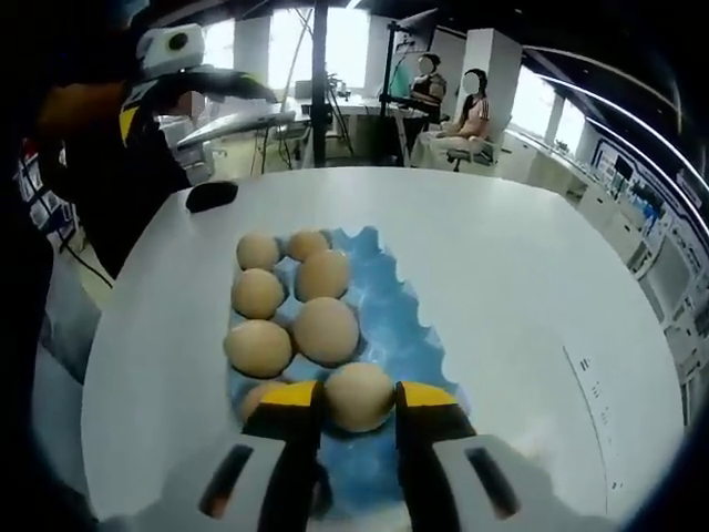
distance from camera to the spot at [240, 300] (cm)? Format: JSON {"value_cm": 15}
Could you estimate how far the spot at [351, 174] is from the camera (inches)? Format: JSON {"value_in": 16}
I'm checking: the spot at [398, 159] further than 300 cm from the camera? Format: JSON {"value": false}
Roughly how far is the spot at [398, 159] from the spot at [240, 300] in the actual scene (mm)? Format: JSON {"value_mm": 2143}
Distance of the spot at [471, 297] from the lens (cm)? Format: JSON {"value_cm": 23}
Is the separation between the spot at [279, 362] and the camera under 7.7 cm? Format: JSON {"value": false}
